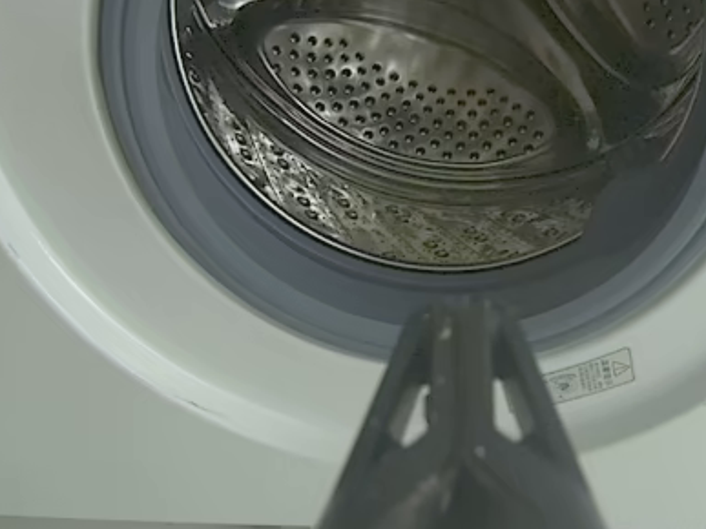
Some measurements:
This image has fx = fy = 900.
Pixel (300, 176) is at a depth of 572mm.
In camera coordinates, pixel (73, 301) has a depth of 552mm.
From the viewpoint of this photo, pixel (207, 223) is 523mm away.
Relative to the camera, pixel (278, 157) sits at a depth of 575mm.
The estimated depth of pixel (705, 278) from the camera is 490mm.
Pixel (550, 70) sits 821mm from the camera.
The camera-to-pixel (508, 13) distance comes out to 811mm.
